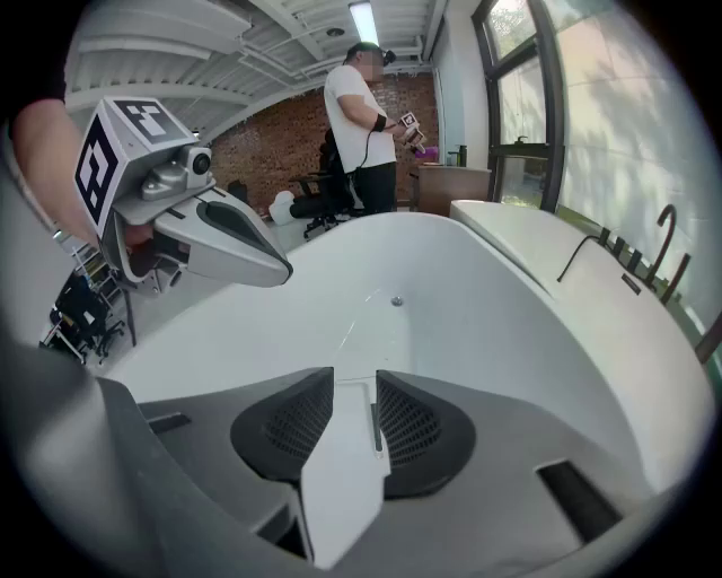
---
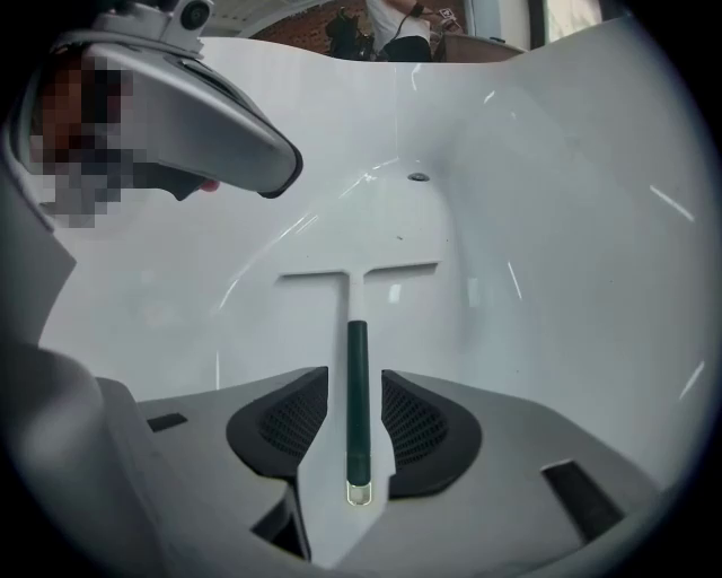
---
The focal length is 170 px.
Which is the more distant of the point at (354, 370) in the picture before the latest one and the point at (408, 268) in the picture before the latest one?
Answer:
point at (408, 268) in the picture before the latest one
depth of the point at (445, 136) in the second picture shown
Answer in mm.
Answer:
381
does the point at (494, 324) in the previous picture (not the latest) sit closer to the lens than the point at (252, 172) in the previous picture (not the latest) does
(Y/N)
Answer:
Y
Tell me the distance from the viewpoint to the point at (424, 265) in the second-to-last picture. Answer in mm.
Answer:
819
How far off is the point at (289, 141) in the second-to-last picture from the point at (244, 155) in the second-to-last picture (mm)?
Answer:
1348
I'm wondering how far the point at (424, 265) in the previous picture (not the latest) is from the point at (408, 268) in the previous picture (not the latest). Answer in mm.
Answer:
90
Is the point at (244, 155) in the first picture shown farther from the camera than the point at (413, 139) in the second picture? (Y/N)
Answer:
Y
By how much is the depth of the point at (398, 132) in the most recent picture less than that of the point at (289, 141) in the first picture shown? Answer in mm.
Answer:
2590
